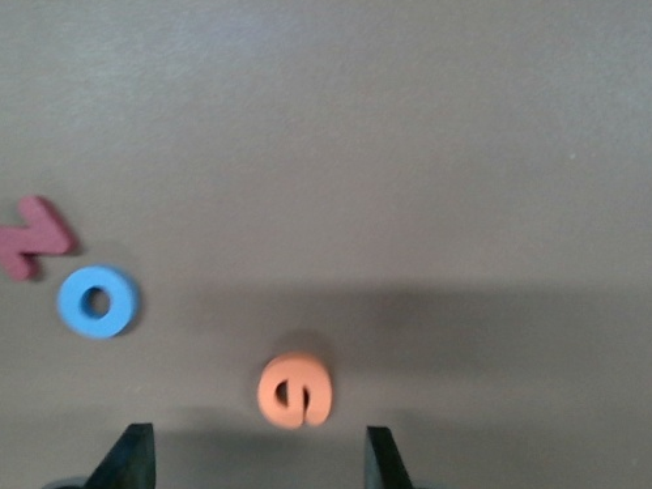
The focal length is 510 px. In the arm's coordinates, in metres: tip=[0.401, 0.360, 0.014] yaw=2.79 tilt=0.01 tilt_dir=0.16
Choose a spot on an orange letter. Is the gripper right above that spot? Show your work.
Orange letter: pixel (297, 373)
Where the gripper would land: (266, 417)
Gap right in the picture ≈ 0.011 m
Gap up in the picture ≈ 0.019 m
Picture right, in the arm's axes = (cos(yaw), sin(yaw)) = (cos(2.79), sin(2.79)) = (-0.939, 0.344)
Picture up, in the arm's axes = (-sin(yaw), cos(yaw)) = (-0.344, -0.939)
Move = gap right · picture right + gap up · picture up = 0.011 · (-0.939, 0.344) + 0.019 · (-0.344, -0.939) = (-0.017, -0.014) m
Goal = tip + move = (0.401, 0.360) + (-0.017, -0.014) = (0.384, 0.346) m
Length of the move = √((-0.017)² + (-0.014)²) = 0.022 m
Lined up (within 0.02 m)? 0.022 ≥ 0.02, so no
